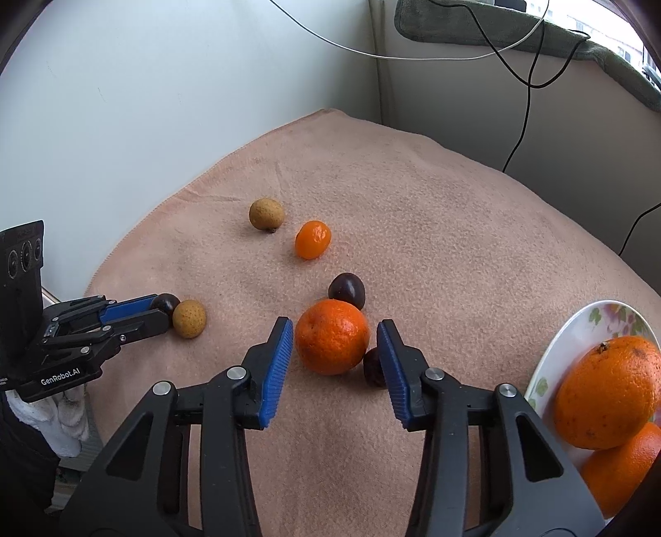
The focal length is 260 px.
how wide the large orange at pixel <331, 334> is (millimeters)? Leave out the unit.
38
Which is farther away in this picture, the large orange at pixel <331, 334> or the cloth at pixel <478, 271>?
cloth
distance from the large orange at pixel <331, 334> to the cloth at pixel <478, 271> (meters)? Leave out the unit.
0.11
